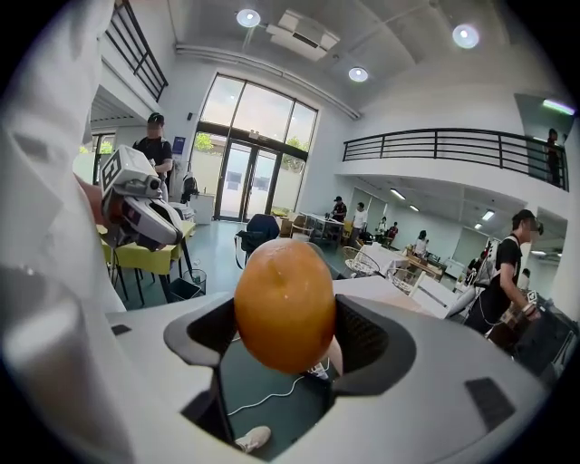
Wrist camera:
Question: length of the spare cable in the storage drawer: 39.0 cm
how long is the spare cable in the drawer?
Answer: 39.0 cm

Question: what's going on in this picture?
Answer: a gripper is holding a round orange fruit in a big, bright room with tall windows, a balcony and several people working in the background.

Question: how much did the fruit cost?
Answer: can't tell from the photo

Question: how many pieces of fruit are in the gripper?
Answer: just one

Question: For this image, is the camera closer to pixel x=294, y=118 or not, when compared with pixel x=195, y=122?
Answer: No

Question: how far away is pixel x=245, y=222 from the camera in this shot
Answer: Pixel x=245, y=222 has a depth from the camera of 4.23m.

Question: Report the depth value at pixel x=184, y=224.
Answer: The camera is separated from pixel x=184, y=224 by 1.05m.

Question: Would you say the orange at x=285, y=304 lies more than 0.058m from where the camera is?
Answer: Yes

